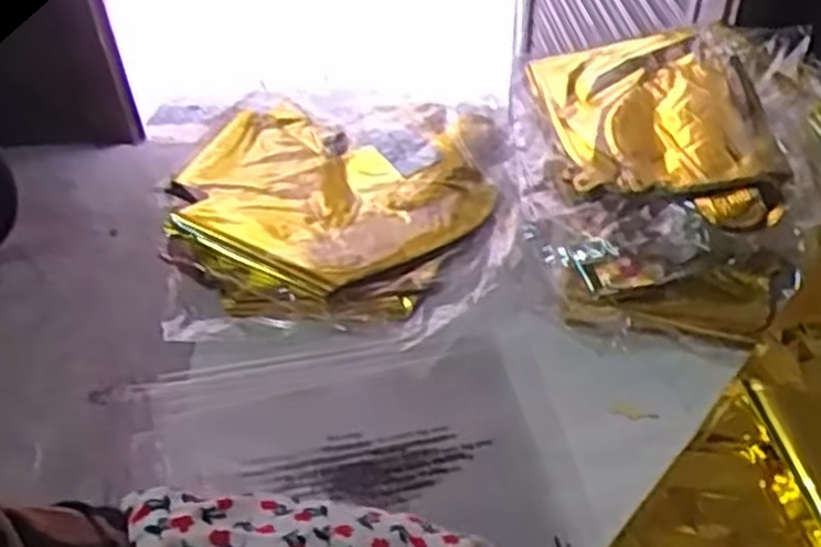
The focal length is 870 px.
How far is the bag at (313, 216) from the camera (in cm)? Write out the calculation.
Opposite edges: (165, 216), (511, 216)
Real size ≈ 24.1 cm
Size in the image = 511 - 165 = 346 px
Depth = focal length · real size / size in the image = 870 · 24.1 / 346 = 60.6 cm
